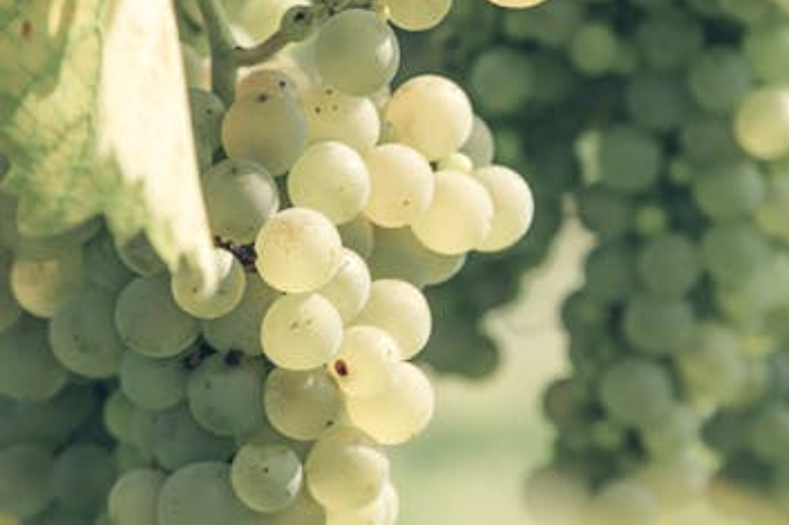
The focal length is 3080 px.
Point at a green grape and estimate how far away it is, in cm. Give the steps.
Pixel: (86, 333)
Edge pixels: (86, 287), (90, 376)
Size in the image = √((90 − 86)² + (376 − 287)²) = 89 px
Real size ≈ 1.3 cm
Depth = focal length × real size ÷ size in the image = 3080 × 1.3 ÷ 89 = 45.0 cm
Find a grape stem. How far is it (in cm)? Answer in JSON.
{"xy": [215, 36], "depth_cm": 45.6}
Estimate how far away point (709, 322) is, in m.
0.609
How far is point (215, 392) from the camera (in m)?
0.446
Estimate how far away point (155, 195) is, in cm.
39.3
